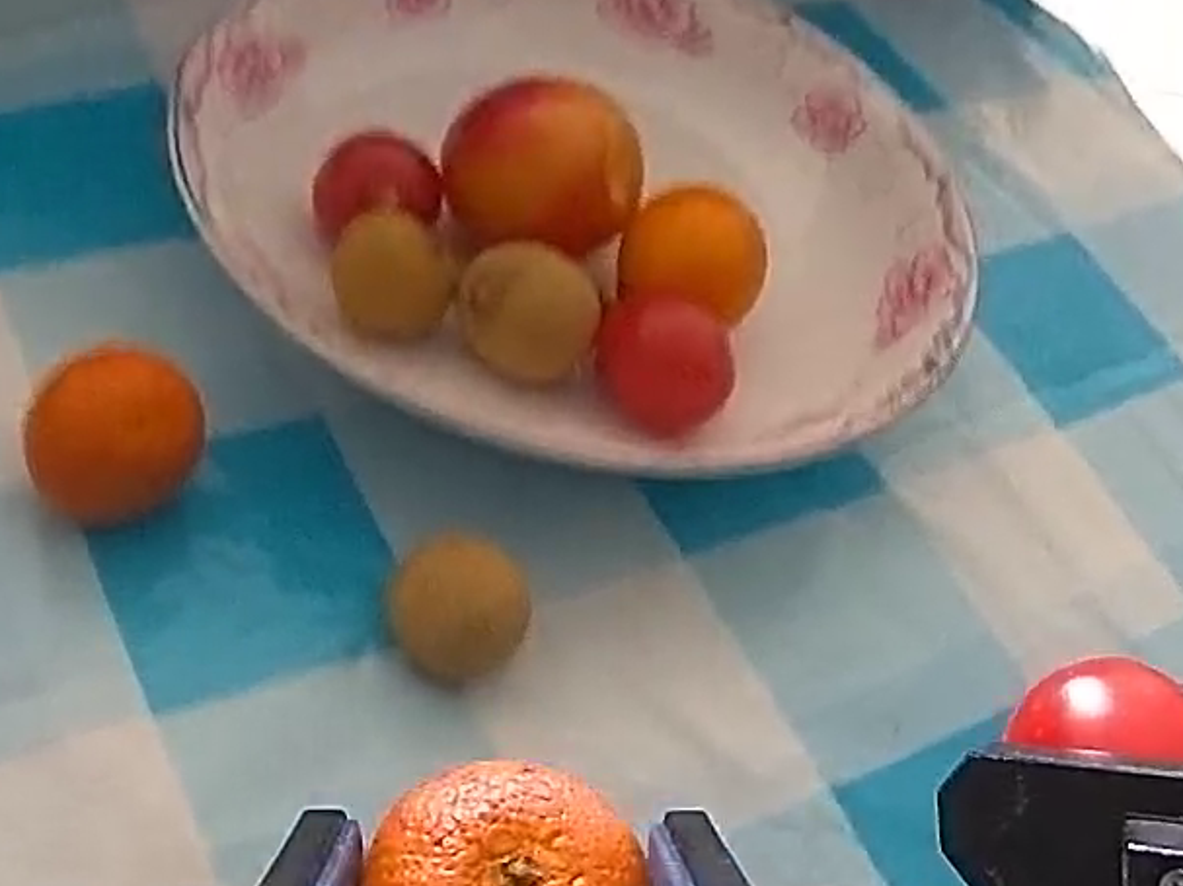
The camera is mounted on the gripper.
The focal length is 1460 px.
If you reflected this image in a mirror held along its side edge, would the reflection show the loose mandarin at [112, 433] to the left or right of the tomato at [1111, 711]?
right
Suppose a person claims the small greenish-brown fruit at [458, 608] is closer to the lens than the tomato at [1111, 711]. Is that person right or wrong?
wrong
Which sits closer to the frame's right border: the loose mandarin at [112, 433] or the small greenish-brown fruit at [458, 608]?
the small greenish-brown fruit
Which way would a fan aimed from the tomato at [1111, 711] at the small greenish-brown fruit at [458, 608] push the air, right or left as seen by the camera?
left
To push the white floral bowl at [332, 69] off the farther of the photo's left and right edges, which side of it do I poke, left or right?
left
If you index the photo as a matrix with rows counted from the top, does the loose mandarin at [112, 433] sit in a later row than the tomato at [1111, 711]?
no
